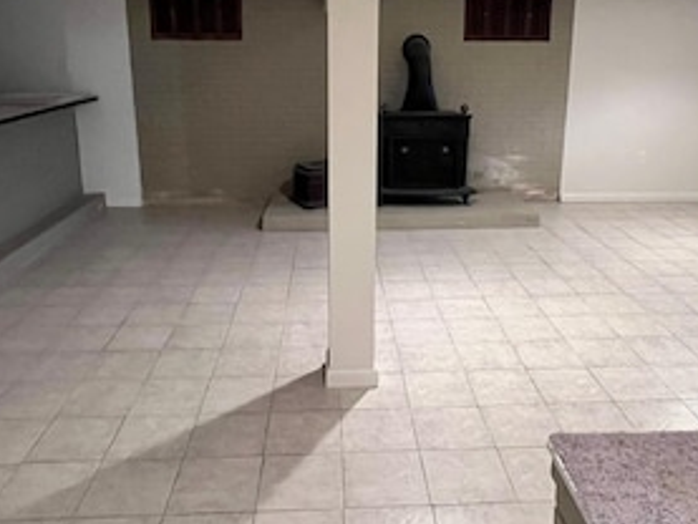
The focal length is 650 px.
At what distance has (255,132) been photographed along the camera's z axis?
6530 millimetres

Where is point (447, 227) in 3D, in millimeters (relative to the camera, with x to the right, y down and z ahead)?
(934, -346, 6060)

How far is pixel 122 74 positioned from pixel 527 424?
517 cm

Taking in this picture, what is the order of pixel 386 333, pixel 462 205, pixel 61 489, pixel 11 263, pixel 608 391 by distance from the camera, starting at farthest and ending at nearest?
pixel 462 205, pixel 11 263, pixel 386 333, pixel 608 391, pixel 61 489

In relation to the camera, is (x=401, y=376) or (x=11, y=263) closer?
(x=401, y=376)

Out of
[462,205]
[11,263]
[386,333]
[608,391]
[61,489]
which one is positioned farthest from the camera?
[462,205]

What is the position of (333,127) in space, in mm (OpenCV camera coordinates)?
(-65, -628, 2915)

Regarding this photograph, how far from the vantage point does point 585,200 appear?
697cm

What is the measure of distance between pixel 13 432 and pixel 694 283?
4423 millimetres

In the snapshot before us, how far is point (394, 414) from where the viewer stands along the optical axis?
123 inches

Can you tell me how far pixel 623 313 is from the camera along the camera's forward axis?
421 cm

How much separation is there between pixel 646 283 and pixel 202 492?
3.54 m

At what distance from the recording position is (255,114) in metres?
6.47

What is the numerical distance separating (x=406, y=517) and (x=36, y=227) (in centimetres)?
432

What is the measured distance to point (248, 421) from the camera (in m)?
3.08

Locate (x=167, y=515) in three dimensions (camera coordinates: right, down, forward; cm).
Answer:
(-67, 93, 252)

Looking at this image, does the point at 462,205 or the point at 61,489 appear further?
the point at 462,205

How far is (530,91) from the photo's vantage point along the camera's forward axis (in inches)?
259

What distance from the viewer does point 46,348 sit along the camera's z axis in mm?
3778

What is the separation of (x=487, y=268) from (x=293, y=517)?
3.00 metres

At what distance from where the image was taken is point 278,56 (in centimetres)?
629

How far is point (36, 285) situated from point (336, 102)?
2.97 meters

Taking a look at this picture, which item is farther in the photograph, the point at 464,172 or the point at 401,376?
the point at 464,172
